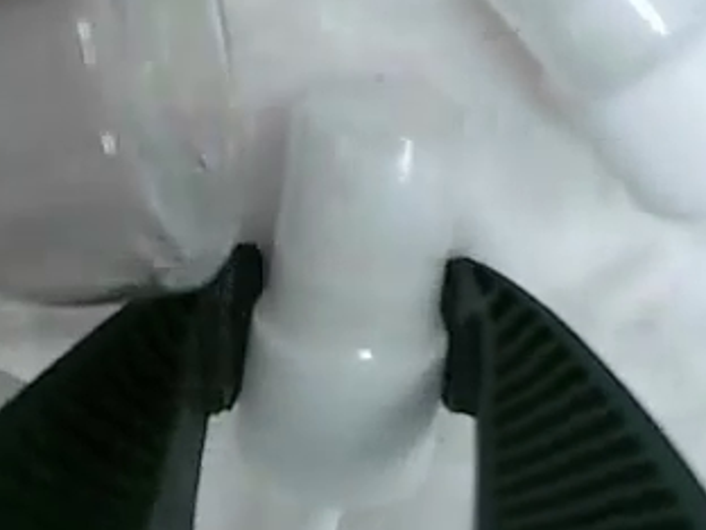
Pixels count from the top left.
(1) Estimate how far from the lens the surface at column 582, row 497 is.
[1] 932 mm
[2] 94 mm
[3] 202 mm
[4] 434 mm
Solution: [2]
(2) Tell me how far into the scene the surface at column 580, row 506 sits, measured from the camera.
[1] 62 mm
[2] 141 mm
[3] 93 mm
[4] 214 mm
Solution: [3]
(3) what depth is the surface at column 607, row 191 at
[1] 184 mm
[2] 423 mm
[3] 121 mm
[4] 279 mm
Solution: [3]
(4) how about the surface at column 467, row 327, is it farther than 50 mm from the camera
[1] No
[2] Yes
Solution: [2]
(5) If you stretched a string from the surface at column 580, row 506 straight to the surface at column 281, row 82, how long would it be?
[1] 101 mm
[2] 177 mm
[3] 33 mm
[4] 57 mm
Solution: [4]
